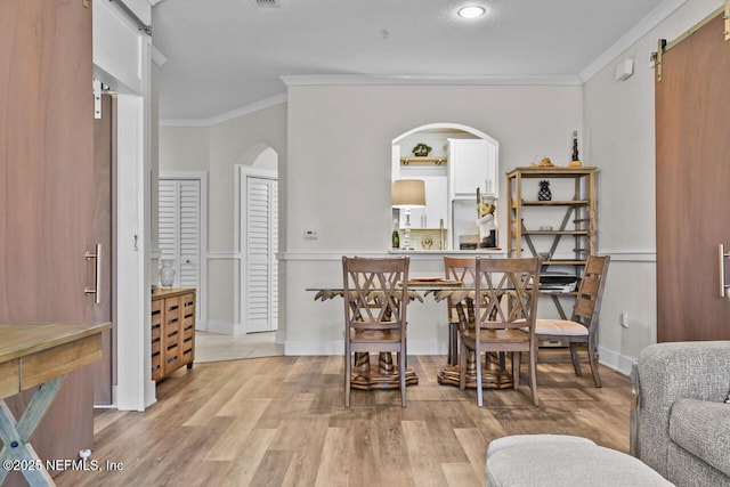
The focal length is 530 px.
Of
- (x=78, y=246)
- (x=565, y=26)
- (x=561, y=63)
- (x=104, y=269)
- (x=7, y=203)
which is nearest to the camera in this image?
(x=7, y=203)

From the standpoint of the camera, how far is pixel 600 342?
4867 millimetres

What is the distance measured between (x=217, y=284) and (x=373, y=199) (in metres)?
2.71

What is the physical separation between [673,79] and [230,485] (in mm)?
3254

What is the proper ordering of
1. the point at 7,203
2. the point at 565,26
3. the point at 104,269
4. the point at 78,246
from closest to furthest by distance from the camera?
the point at 7,203 → the point at 78,246 → the point at 104,269 → the point at 565,26

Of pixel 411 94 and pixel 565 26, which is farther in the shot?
pixel 411 94

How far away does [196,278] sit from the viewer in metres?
6.87

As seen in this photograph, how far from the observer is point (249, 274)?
22.4 feet

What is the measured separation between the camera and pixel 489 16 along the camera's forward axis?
393cm

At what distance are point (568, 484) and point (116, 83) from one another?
123 inches

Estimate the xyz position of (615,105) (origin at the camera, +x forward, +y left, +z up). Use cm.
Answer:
(454, -215, 119)

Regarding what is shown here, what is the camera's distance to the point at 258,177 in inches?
273

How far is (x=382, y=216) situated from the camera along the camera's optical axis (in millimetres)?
5242

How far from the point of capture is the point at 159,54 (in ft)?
15.3

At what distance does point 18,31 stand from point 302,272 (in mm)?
3475

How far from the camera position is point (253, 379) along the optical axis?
164 inches

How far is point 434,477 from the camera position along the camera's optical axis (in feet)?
7.54

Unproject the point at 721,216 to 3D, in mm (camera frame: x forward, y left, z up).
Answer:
(2736, -1849, 142)

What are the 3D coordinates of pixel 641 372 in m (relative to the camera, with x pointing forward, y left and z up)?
(2.05, -1.08, -0.50)

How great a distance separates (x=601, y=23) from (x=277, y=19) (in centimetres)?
248

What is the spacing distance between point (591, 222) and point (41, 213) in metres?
4.33

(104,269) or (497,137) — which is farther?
(497,137)

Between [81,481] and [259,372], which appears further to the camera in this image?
[259,372]
